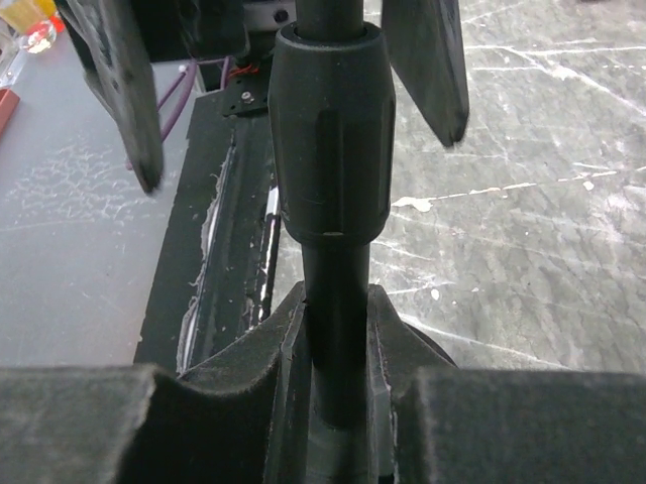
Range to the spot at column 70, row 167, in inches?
I'd estimate 22.0 inches.
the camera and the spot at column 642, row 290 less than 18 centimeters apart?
No
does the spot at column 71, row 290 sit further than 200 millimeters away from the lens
Yes
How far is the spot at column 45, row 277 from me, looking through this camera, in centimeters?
Somewhere near 47.7 centimeters.
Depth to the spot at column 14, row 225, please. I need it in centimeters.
It's roughly 54.4 centimeters from the lens.
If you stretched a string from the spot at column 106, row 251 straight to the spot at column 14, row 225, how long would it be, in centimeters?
The distance is about 16.9 centimeters.
